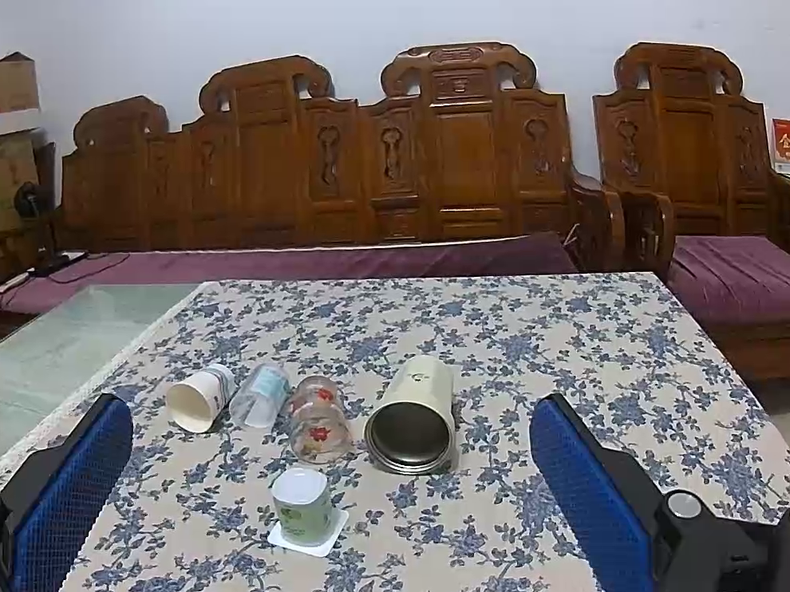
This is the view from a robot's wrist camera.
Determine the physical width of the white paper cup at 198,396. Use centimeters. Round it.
roughly 6cm
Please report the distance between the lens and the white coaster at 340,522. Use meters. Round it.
Maybe 0.42m.
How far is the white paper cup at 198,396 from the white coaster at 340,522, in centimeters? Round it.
Roughly 24cm.
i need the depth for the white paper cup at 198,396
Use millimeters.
It's 574mm away.
